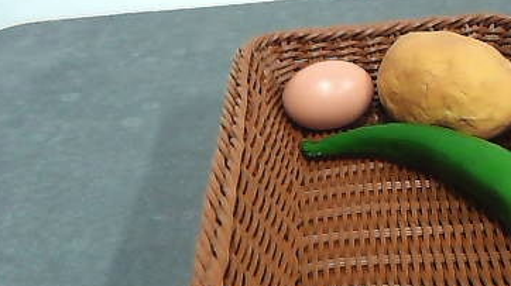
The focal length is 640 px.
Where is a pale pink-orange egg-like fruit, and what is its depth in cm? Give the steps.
Pixel: (329, 93)
Edges: (283, 95), (373, 95)
Apparent size = 373 - 283 = 90 px
True size ≈ 5.7 cm
Depth = focal length · true size / apparent size = 640 · 5.7 / 90 = 40.5 cm
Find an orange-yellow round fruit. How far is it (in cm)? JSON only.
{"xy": [452, 83], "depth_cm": 36.1}
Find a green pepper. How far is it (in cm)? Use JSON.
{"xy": [463, 171], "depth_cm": 32.6}
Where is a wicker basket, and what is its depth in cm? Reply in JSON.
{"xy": [239, 281], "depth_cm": 24.0}
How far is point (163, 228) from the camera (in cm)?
35.8
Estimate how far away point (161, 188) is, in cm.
39.4
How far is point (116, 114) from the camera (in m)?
0.485
